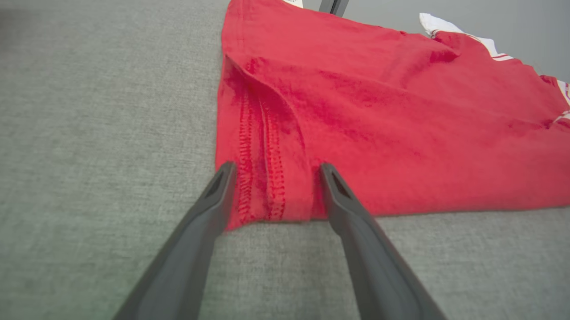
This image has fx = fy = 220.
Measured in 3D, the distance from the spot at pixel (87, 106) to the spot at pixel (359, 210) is 14.0 cm.
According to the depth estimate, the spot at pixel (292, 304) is 8.1 cm from the camera.
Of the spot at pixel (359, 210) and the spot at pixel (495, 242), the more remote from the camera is the spot at pixel (495, 242).
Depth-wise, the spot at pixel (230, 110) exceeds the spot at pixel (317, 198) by 2.1 cm.
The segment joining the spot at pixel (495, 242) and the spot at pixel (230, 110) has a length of 16.0 cm.
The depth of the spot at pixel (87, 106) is 10.9 cm.
